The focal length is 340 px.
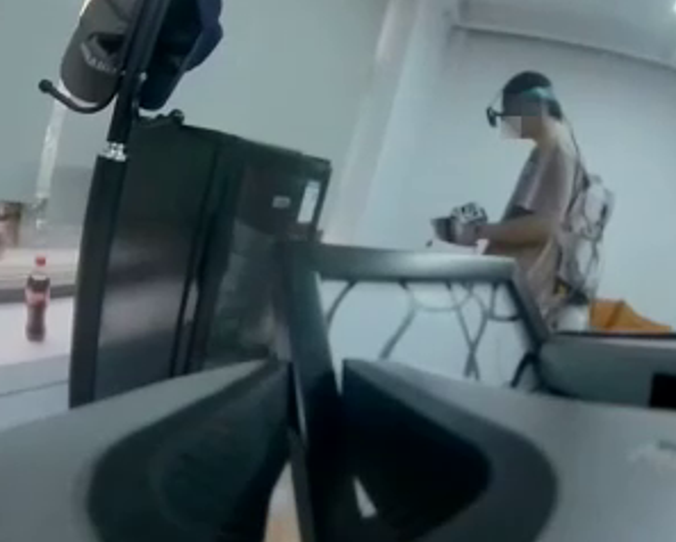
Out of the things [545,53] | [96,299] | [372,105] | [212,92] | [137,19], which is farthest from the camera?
[545,53]

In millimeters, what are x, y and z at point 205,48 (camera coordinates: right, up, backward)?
(-203, 339, -431)

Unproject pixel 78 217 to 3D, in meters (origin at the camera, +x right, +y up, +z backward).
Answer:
(-0.741, 0.122, -0.817)

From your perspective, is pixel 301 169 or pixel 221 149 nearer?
pixel 221 149

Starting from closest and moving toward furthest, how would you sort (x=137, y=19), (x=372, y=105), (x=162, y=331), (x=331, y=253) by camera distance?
(x=331, y=253), (x=137, y=19), (x=162, y=331), (x=372, y=105)

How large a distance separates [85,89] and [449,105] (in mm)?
2758

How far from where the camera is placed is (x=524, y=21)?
2.12 meters

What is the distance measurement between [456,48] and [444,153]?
3.043 feet

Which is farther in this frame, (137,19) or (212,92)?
(212,92)

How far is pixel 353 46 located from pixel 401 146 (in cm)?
79.4

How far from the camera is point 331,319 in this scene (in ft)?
0.43

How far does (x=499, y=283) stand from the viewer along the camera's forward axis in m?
0.17

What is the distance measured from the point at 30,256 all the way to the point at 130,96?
78.6cm

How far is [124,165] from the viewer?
436 mm

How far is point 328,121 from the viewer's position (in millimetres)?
1676

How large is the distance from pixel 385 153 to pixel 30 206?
1.83 metres

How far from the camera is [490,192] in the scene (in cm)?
256.7

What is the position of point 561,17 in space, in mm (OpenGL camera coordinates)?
(1828, 1848, -1984)

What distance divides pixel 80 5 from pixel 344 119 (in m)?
1.46

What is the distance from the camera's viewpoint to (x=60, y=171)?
0.71 m

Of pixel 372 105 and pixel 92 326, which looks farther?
pixel 372 105

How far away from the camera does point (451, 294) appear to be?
15.8cm

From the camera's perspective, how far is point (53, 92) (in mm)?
353
